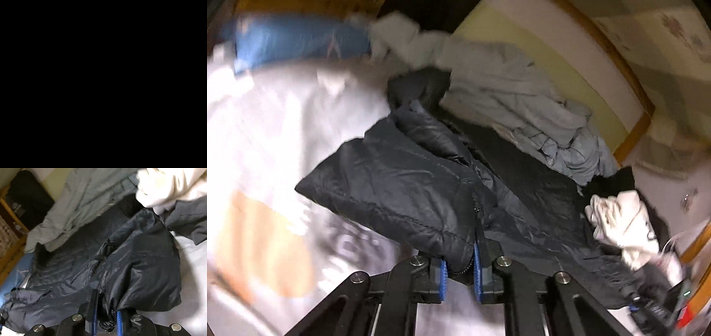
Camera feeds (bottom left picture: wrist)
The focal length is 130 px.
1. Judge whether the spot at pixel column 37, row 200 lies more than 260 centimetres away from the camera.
No
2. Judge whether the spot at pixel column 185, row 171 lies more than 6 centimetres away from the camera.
Yes
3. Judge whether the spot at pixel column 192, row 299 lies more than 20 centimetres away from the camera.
No
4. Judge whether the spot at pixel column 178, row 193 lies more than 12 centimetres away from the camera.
Yes
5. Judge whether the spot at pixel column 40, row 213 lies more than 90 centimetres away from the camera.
Yes
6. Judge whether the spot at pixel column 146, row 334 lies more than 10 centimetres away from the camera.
No
